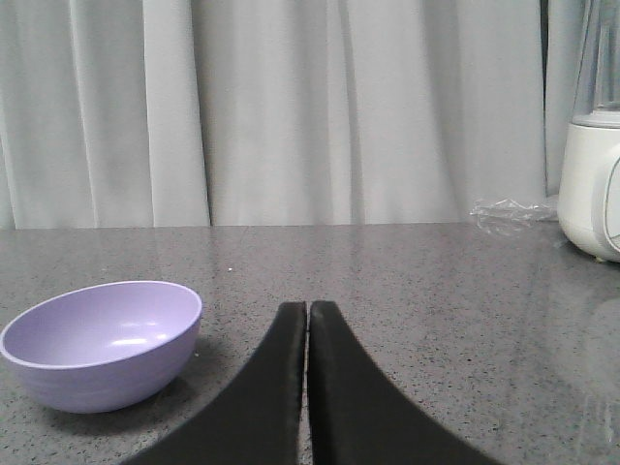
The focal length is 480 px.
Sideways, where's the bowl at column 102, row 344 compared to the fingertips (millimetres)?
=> Roughly 162 mm to the left.
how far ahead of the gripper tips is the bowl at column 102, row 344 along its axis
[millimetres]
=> Around 225 mm to go.
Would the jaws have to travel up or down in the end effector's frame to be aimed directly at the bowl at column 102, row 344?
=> Go down.
